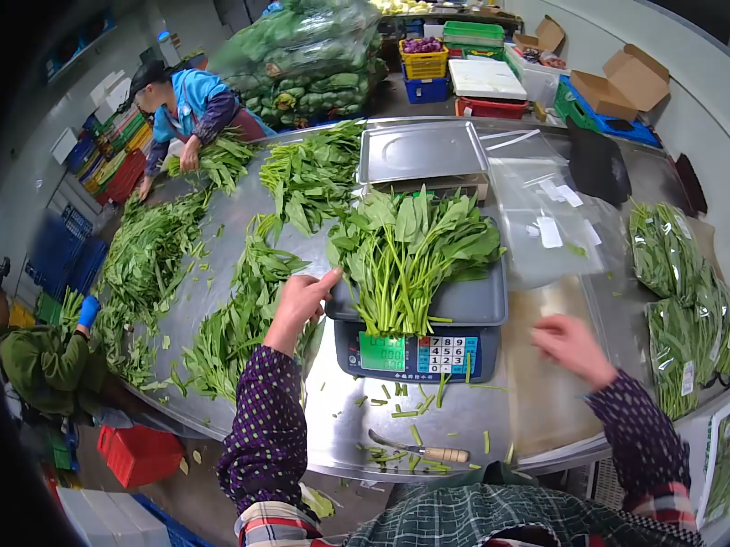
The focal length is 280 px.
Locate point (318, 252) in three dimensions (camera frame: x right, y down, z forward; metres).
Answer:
(-0.131, -0.057, 0.772)

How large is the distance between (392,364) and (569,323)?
34.1cm

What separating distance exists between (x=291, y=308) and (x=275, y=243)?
47.5 centimetres

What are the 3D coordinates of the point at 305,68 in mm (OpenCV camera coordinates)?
(-528, -1563, 1704)

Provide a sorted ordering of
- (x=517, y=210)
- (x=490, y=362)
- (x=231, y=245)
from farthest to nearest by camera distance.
(x=231, y=245)
(x=517, y=210)
(x=490, y=362)

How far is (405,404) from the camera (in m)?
0.532

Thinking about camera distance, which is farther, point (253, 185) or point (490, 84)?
point (490, 84)

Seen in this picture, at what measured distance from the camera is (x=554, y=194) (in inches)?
27.37

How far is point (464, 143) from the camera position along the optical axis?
699mm

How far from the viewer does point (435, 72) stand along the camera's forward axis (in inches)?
86.54

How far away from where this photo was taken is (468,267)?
49.6cm

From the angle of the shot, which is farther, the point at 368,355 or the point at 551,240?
the point at 551,240

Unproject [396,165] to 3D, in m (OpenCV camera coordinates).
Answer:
(0.078, -0.288, 0.708)

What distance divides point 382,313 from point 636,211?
88.3cm

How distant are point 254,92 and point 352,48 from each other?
0.996m

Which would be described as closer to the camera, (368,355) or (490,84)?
(368,355)

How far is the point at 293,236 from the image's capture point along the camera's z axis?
817 mm

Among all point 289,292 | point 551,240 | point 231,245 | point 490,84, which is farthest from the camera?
point 490,84

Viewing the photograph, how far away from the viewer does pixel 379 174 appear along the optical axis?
2.296 ft

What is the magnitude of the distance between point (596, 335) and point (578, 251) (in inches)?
9.71

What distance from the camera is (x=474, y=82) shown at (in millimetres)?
1384

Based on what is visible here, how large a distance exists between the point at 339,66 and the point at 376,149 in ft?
5.558

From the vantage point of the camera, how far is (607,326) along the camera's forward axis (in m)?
0.509
